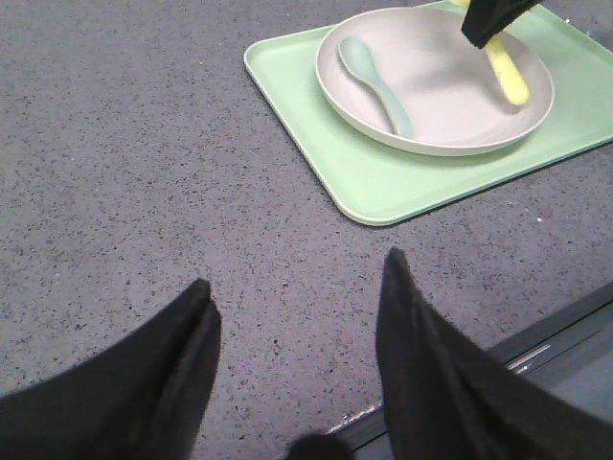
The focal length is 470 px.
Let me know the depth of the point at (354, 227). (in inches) roughly 14.2 in
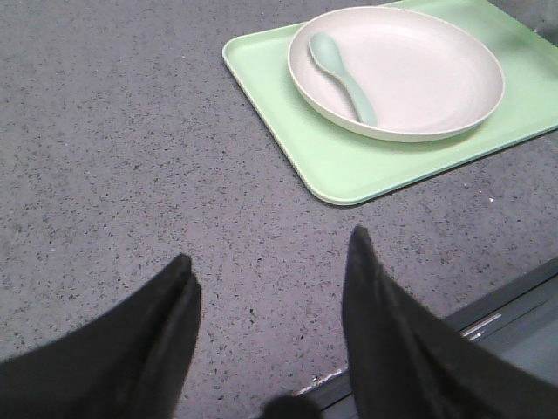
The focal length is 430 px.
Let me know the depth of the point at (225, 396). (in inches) roughly 10.5 in
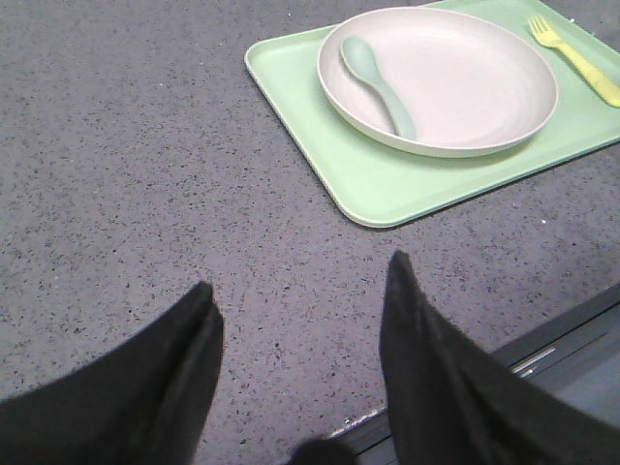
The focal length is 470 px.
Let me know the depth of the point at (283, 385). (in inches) roughly 11.2 in
